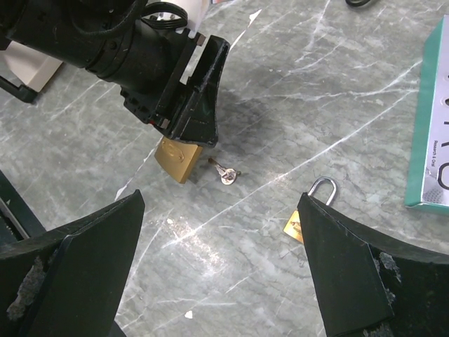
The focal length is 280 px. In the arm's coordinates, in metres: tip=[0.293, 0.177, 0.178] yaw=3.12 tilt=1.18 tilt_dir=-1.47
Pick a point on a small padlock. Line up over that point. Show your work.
Small padlock: at (292, 228)
Spot straight below the gripper: (272, 225)
Offset right in the image ≈ 0.022 m
Offset up in the image ≈ -0.004 m
Image right, in the arm's axes = (cos(yaw), sin(yaw)) = (cos(3.12), sin(3.12)) = (-1.000, 0.022)
Image up, in the arm's axes = (-sin(yaw), cos(yaw)) = (-0.022, -1.000)
Move = offset right · image right + offset up · image up = 0.022 · (-1.000, 0.022) + (-0.004) · (-0.022, -1.000) = (-0.022, 0.004) m
New position = tip + move = (0.293, 0.177) + (-0.022, 0.004) = (0.271, 0.181) m
Length of the move = √((-0.022)² + 0.004²) = 0.022 m
Lined up already (within 0.02 m)? 0.022 ≥ 0.02, so no
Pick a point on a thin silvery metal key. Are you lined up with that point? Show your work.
Thin silvery metal key: at (228, 175)
Spot straight below the gripper: (272, 225)
Offset right in the image ≈ -0.050 m
Offset up in the image ≈ 0.061 m
Image right, in the arm's axes = (cos(yaw), sin(yaw)) = (cos(3.12), sin(3.12)) = (-1.000, 0.022)
Image up, in the arm's axes = (-sin(yaw), cos(yaw)) = (-0.022, -1.000)
Move = offset right · image right + offset up · image up = -0.050 · (-1.000, 0.022) + 0.061 · (-0.022, -1.000) = (0.049, -0.062) m
New position = tip + move = (0.293, 0.177) + (0.049, -0.062) = (0.342, 0.115) m
Length of the move = √(0.049² + (-0.062)²) = 0.079 m
Lined up (within 0.02 m)? 0.079 ≥ 0.02, so no
